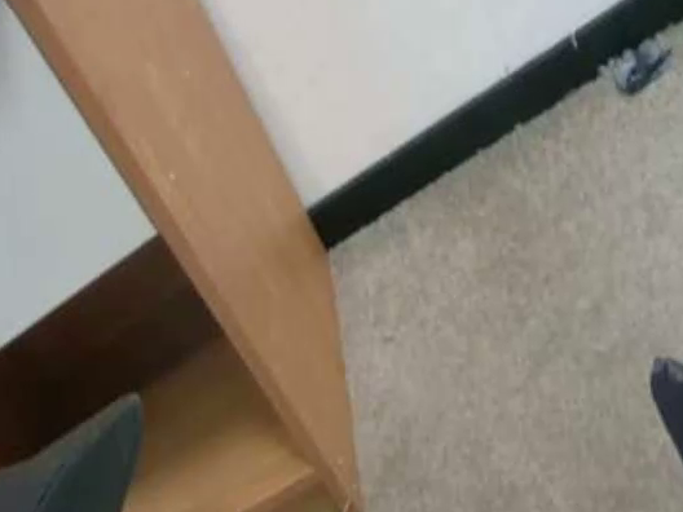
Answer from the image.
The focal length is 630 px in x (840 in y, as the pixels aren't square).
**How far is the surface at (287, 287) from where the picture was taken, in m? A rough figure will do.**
About 0.60 meters.

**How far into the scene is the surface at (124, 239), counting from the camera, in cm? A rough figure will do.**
About 42 centimeters.

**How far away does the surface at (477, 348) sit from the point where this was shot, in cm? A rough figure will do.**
About 62 centimeters.

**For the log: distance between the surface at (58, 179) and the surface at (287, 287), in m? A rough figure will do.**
About 0.25 meters.

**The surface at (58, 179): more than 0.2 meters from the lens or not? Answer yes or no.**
Yes.

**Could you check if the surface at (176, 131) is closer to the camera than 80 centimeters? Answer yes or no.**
Yes.

